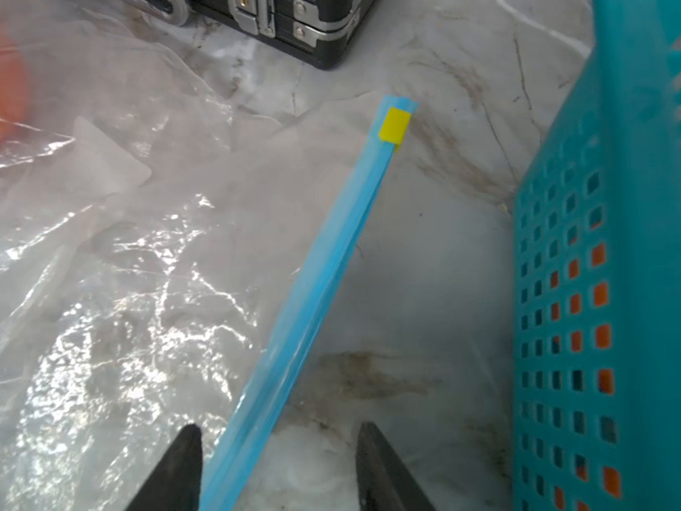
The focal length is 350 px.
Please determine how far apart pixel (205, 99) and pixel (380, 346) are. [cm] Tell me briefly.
Straight-line distance, pixel (205, 99) to pixel (380, 346): 16.1 cm.
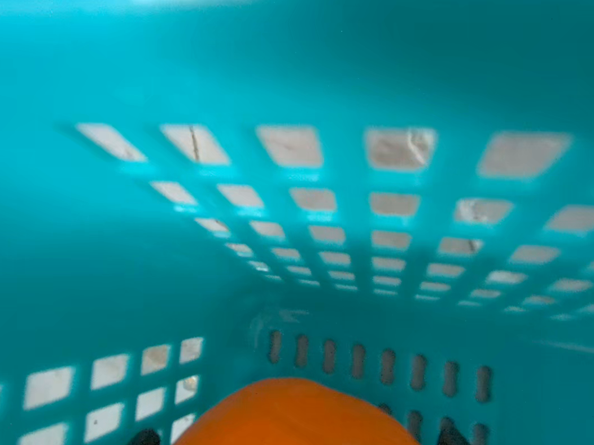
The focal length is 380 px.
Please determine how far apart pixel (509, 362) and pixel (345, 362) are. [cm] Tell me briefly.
Straight-line distance, pixel (509, 362) to pixel (345, 362): 5.2 cm.
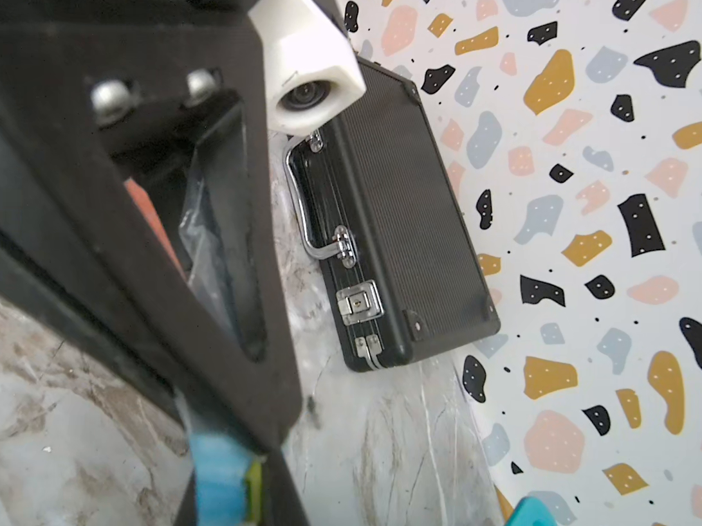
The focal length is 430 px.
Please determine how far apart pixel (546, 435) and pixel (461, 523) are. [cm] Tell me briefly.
Straight-line distance, pixel (546, 435) to pixel (461, 523): 14.3 cm.
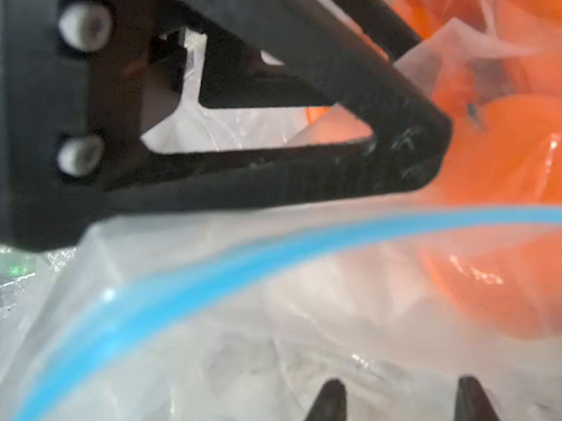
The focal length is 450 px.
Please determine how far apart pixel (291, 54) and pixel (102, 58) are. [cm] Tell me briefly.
Straight-line distance, pixel (291, 54) to pixel (102, 58): 2.7 cm.
